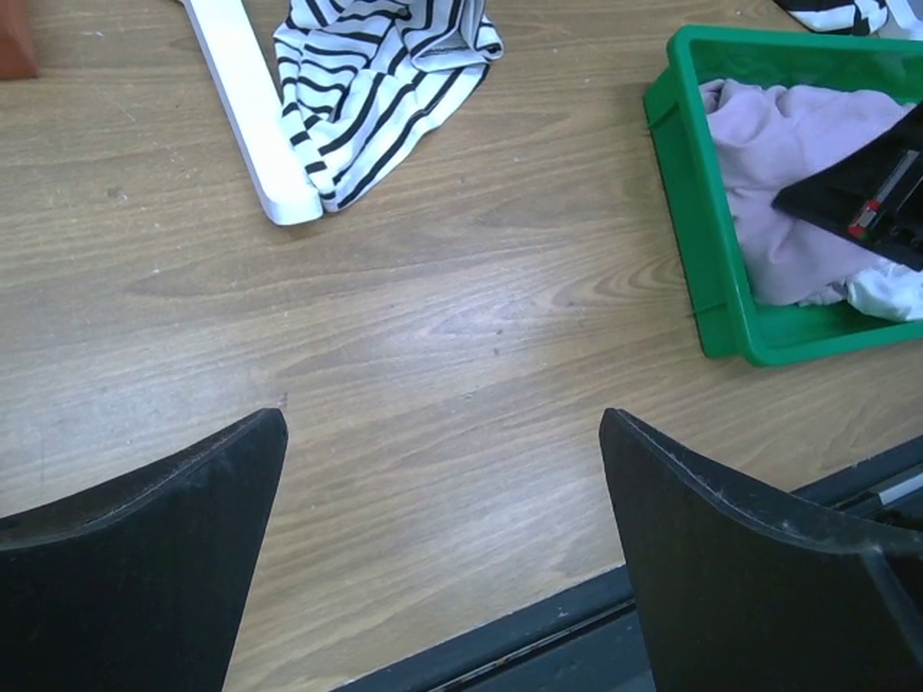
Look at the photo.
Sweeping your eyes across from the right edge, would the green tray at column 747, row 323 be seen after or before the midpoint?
Before.

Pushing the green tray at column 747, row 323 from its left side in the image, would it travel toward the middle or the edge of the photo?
The edge.

